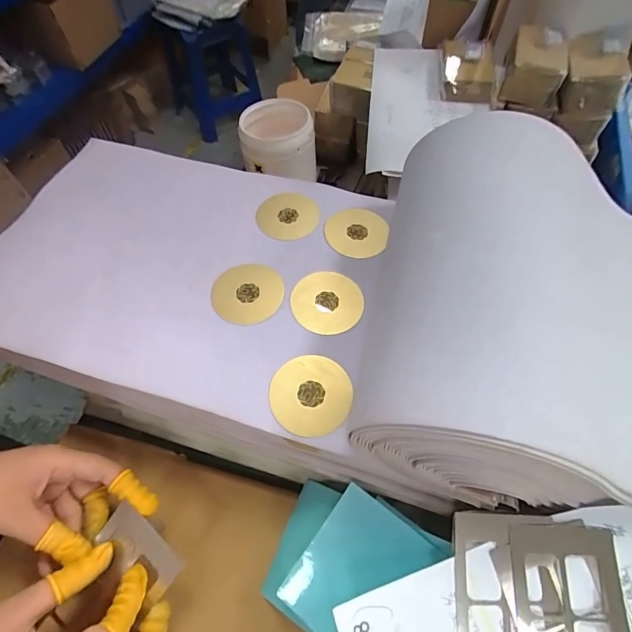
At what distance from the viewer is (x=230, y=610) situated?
11.69 inches

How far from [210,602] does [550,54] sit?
2.162ft

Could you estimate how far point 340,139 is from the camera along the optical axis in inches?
22.04

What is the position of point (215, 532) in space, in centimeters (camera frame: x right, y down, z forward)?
(-8.4, 18.2, 32.3)

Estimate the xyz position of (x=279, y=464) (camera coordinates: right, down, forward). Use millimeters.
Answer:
(-32, 129, 334)

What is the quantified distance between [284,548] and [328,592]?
4.7cm

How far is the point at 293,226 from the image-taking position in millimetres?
363

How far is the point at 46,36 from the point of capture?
1296 millimetres

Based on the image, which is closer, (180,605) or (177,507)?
(180,605)

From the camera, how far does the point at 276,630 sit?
289mm

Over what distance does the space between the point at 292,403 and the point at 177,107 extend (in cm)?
204.5

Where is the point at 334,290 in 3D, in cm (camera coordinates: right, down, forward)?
(1.6, -2.2, 32.5)

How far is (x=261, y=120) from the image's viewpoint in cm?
51.4

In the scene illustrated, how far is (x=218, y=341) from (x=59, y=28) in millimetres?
1603

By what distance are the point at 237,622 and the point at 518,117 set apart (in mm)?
433

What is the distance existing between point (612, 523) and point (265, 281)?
0.295 metres

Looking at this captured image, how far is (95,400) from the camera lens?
37.1cm

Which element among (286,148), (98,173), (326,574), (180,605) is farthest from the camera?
(286,148)

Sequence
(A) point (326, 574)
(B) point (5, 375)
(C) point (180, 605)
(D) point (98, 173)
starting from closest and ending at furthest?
(A) point (326, 574), (C) point (180, 605), (D) point (98, 173), (B) point (5, 375)

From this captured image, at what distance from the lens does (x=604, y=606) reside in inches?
9.33

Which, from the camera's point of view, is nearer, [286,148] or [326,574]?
[326,574]

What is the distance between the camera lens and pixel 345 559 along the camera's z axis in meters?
0.267

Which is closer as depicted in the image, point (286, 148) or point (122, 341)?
point (122, 341)
